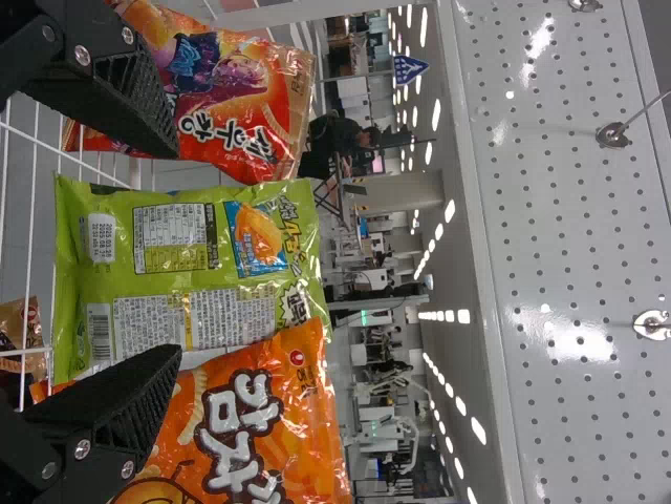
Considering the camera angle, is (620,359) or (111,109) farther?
(620,359)

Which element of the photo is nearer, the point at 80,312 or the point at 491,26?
the point at 80,312

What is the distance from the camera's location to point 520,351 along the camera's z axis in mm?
370

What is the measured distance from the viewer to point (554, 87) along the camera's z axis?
1.319 ft

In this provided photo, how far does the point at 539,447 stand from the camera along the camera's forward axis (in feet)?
1.163

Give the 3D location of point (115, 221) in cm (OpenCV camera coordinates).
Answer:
(-18.0, -2.3, 32.9)

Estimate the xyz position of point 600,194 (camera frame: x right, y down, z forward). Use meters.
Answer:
(0.241, -0.051, 0.380)

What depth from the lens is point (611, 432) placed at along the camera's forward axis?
0.347 meters

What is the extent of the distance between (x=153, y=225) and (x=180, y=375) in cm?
12.5

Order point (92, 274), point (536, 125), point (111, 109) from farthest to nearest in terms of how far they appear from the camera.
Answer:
point (536, 125) → point (92, 274) → point (111, 109)

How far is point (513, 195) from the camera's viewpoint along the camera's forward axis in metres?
0.391

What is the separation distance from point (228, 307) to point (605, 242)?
343 millimetres

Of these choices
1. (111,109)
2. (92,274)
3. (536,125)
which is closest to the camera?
(111,109)

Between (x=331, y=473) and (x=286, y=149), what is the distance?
30.7cm

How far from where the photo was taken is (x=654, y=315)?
35.6 centimetres

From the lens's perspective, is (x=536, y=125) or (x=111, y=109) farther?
(x=536, y=125)

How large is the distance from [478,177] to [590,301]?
5.93 inches

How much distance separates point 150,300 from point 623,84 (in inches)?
18.64

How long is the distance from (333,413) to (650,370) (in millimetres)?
276

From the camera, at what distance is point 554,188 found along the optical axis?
387mm

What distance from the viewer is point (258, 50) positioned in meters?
0.419

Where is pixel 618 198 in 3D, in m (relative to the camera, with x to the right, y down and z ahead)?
(0.256, -0.047, 0.377)

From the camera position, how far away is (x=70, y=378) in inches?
12.98
